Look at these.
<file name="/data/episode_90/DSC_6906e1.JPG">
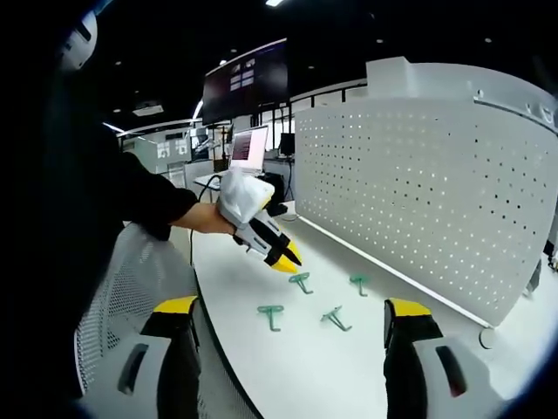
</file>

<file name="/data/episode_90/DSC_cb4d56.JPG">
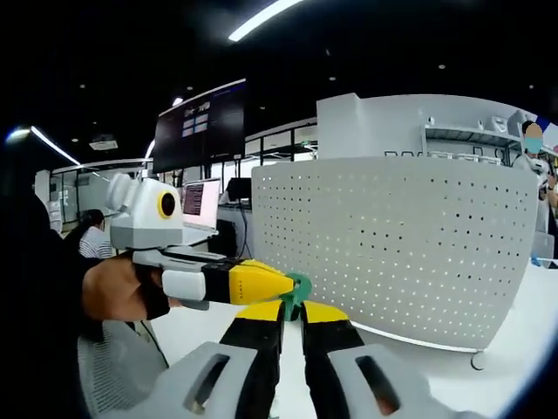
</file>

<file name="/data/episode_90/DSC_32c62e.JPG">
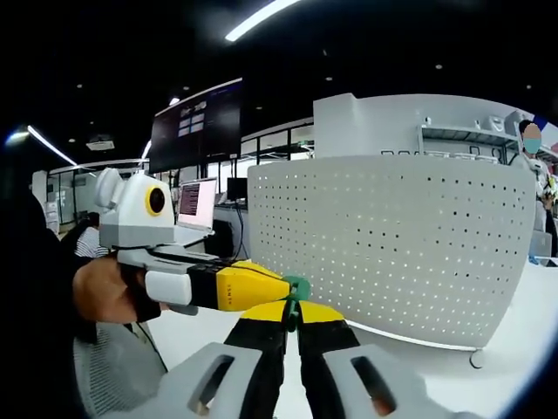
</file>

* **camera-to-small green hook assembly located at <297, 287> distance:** 12.5 centimeters.
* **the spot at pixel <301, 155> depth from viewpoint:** 392.9 centimeters.
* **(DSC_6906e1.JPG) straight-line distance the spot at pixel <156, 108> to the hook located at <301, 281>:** 586.2 centimeters.
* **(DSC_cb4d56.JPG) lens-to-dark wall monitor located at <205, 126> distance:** 66.6 centimeters.
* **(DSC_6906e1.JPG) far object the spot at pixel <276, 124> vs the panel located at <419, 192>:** The spot at pixel <276, 124>.
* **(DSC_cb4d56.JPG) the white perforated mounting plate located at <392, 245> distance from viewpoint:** 29.3 centimeters.
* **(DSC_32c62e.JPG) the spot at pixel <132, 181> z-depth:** 11.0 centimeters.
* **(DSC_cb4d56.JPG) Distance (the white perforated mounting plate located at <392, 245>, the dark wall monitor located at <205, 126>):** 78.3 centimeters.
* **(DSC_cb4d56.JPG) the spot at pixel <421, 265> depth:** 25.5 centimeters.
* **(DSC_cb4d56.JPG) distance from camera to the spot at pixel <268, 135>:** 451.2 centimeters.
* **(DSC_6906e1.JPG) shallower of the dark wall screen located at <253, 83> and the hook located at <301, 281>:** The hook.
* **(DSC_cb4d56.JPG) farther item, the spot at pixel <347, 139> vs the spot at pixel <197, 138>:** The spot at pixel <347, 139>.
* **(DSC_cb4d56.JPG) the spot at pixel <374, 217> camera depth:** 31.1 centimeters.
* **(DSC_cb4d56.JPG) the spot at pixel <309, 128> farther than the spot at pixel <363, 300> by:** 338.1 centimeters.
